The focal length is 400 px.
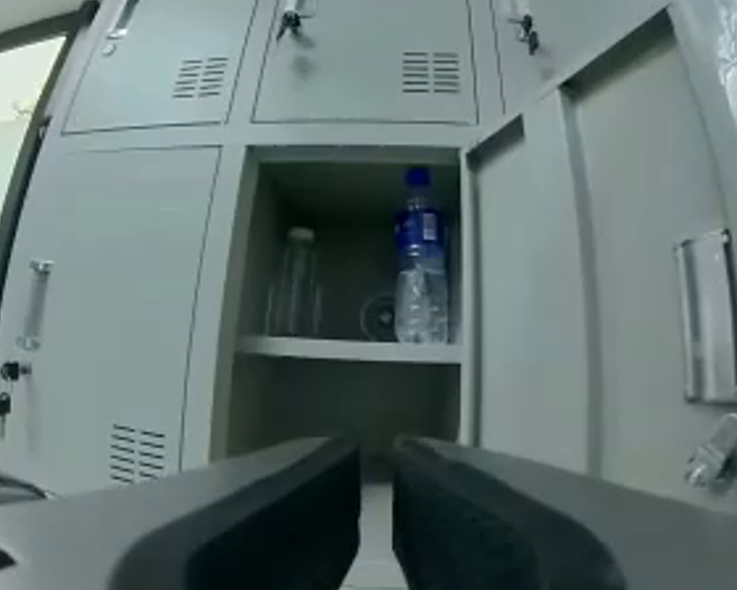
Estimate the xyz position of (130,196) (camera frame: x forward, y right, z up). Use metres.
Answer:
(0.421, -0.283, 0.111)

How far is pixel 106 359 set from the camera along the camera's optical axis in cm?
39.6

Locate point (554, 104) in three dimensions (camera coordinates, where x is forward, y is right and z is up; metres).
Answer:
(0.276, 0.149, 0.149)

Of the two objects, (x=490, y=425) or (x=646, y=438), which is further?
(x=490, y=425)

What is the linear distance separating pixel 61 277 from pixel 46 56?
197.0cm

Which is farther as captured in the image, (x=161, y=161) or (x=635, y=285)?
(x=161, y=161)

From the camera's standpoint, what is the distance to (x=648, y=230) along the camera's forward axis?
21.3 cm

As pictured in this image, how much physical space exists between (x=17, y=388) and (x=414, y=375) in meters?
0.622

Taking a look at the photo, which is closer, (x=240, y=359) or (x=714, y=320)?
(x=714, y=320)

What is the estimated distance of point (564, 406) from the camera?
26.1cm

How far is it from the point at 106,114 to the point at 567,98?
0.548 metres

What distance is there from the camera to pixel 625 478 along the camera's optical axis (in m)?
0.215

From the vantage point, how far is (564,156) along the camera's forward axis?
0.269 m

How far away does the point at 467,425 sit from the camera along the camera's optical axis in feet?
1.200

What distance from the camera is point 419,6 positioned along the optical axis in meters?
0.438

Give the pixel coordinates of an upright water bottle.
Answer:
[419, 259]

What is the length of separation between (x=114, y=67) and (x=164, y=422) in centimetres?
48.3

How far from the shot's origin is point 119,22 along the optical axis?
18.52 inches
